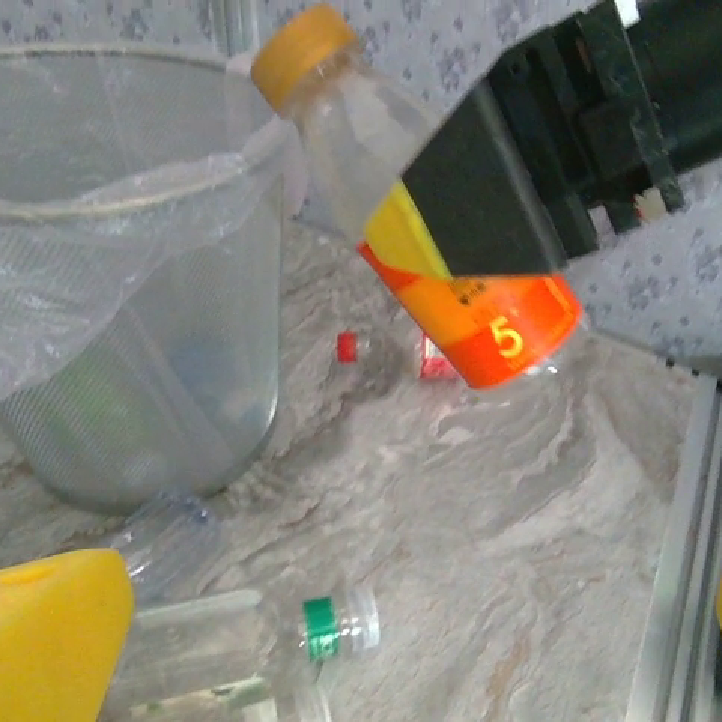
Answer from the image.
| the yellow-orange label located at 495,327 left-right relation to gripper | right |
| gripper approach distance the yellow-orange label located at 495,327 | 0.134 metres |
